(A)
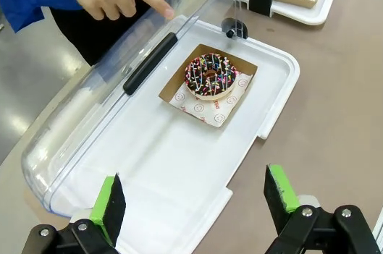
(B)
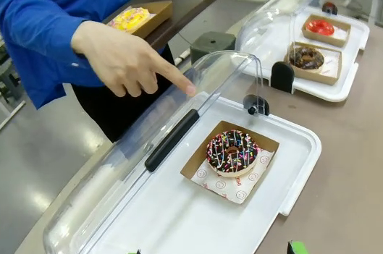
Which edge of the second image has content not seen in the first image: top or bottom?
Top.
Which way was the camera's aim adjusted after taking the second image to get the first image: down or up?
Down.
